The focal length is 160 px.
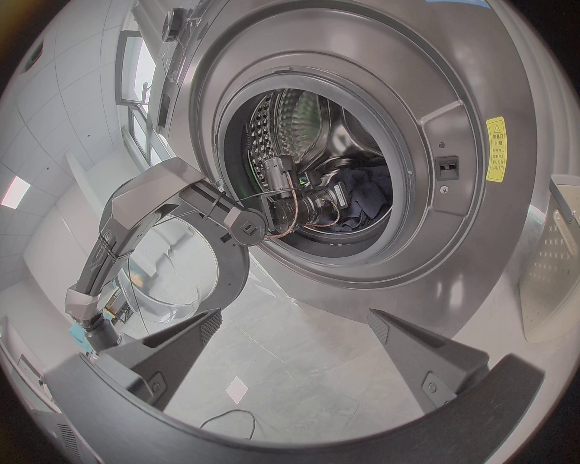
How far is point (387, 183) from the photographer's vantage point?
314mm

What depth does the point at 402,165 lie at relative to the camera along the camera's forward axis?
118 millimetres

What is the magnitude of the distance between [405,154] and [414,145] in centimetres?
1.1

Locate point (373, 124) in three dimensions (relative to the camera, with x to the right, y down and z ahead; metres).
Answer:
(0.072, -0.092, 0.109)

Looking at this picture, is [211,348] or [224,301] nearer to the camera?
[224,301]

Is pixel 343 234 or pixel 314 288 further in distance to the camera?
pixel 314 288

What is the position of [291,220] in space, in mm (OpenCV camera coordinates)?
(2, -17, 238)

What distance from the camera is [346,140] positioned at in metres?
0.371

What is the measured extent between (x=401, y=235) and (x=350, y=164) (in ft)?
1.072

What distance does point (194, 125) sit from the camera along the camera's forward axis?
8.86 inches

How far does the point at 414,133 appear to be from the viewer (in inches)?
3.80

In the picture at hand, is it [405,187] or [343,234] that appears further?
[343,234]

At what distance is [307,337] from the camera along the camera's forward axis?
48.3cm

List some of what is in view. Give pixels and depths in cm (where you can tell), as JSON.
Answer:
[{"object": "cream laundry basket", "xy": [553, 259]}, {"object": "dark navy garment", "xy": [367, 193], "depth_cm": 31.9}]

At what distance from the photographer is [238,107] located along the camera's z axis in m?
0.160

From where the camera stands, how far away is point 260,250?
17.17 inches

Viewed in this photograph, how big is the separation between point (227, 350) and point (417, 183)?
839mm

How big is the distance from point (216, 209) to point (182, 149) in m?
0.238
